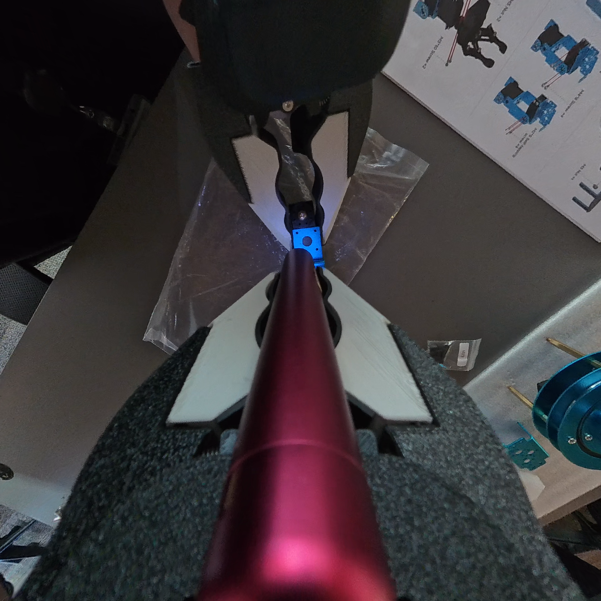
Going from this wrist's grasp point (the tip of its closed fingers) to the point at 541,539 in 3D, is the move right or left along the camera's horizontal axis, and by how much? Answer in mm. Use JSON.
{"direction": "right", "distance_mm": 43}

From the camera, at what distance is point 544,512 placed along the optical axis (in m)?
0.384

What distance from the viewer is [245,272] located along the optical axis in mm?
266

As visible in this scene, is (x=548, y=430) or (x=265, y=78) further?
(x=548, y=430)

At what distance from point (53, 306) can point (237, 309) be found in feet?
1.015

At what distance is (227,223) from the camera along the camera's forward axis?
0.250m

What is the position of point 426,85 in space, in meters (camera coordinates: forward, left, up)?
(0.209, -0.105, 0.178)

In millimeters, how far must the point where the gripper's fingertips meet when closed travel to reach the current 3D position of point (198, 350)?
83

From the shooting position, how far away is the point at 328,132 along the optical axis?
150 millimetres

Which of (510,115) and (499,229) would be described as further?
(499,229)

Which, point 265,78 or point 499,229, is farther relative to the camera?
point 499,229

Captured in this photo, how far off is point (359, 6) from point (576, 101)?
29.2 centimetres

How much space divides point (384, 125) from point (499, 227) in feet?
0.488

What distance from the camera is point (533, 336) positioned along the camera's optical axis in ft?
0.926

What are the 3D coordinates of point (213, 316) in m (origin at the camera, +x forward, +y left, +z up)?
(0.284, 0.098, -0.018)

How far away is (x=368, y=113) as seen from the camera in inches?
5.83

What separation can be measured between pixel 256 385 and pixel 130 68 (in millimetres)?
283

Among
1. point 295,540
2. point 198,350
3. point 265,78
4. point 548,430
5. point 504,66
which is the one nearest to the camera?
point 295,540

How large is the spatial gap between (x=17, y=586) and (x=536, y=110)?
3584mm

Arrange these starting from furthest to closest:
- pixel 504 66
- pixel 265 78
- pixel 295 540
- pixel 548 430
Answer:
pixel 548 430 → pixel 504 66 → pixel 265 78 → pixel 295 540

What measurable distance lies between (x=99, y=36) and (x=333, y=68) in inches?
9.36

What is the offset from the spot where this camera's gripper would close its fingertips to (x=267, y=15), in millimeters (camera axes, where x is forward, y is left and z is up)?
(-105, 5, 39)

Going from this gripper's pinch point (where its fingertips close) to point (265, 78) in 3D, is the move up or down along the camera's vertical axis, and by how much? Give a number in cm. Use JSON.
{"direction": "up", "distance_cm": 3.6}

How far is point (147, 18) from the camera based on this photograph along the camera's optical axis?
7.57 inches

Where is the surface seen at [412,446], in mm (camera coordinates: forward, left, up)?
(58, -26, -33)

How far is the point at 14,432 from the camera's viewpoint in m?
0.348

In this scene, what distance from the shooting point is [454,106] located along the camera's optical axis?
0.702 feet
